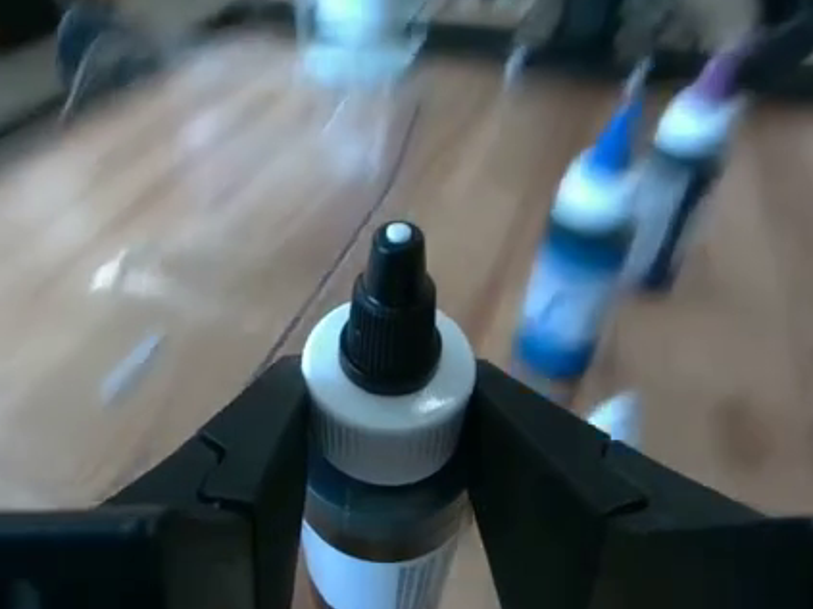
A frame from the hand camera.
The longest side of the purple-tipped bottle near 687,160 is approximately 0.117m.
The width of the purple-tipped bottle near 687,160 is 0.032m.
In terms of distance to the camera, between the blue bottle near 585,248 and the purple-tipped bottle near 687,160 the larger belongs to the purple-tipped bottle.
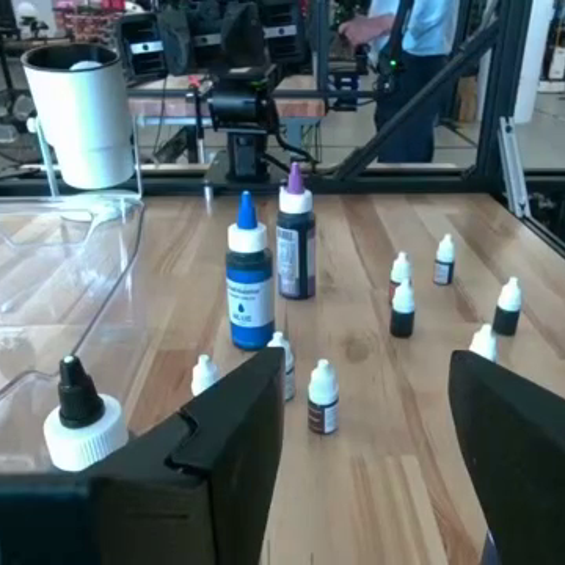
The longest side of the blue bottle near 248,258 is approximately 0.116m.
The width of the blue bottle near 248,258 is 0.033m.
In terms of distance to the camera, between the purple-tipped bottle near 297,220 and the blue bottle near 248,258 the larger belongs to the purple-tipped bottle.
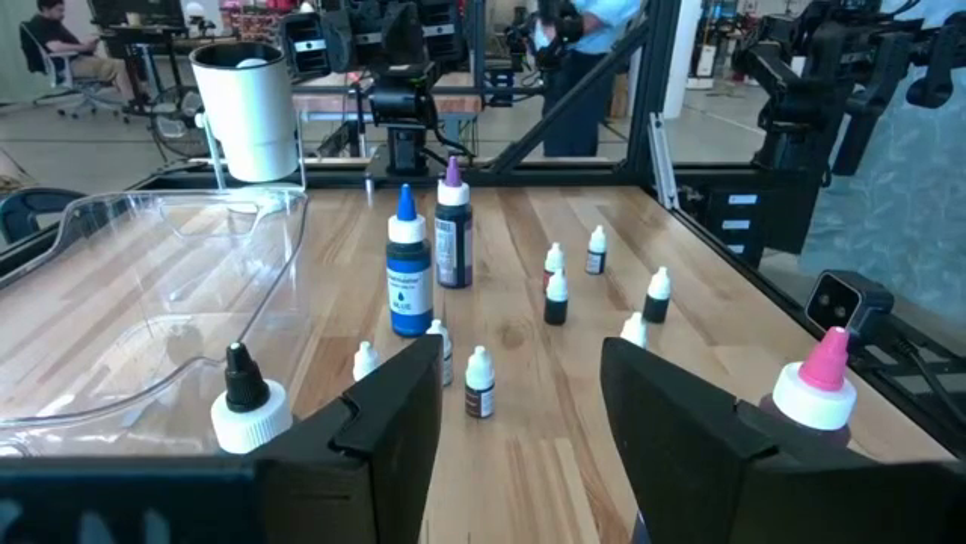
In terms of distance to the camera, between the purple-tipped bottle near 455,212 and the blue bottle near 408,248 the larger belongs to the purple-tipped bottle.
